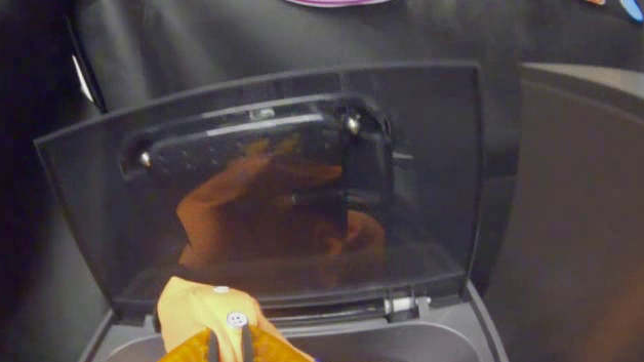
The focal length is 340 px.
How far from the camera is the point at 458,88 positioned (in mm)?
218

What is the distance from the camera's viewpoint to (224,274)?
0.263m

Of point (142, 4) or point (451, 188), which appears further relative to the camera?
point (142, 4)

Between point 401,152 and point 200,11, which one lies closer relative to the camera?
point 401,152

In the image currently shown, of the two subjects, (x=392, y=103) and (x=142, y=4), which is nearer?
(x=392, y=103)

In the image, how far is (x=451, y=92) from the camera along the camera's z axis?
219 mm

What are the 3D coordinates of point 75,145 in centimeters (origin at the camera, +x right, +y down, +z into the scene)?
(-18.2, -3.4, 20.2)

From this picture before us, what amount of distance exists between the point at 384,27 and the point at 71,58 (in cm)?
44.2

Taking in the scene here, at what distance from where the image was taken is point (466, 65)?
0.210 meters

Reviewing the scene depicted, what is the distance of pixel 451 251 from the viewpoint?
0.883 feet

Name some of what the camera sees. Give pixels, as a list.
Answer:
- brown tabletop [596, 242]

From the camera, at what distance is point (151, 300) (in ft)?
0.882

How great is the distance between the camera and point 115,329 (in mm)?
257

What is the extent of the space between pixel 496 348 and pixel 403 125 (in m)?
0.198

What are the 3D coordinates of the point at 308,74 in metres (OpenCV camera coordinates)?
(-0.006, -0.078, 0.207)

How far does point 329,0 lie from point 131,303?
0.484 metres

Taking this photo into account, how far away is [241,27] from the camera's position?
0.415 meters

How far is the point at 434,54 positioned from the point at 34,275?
0.607 m
